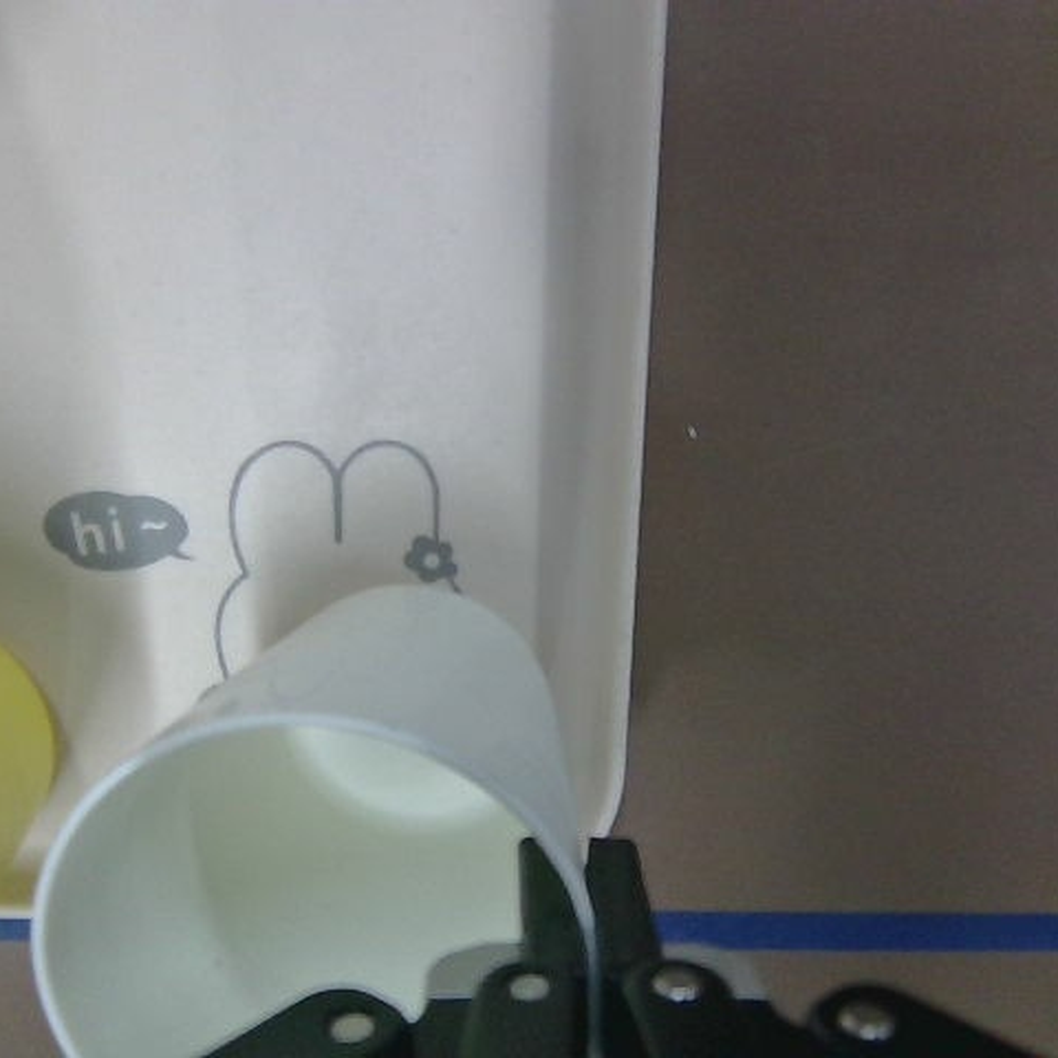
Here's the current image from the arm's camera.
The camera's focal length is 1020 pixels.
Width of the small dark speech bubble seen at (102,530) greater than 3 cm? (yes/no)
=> No
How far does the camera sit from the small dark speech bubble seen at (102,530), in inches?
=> About 8.1 in
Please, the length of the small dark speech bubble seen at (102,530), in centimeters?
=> About 2.8 cm
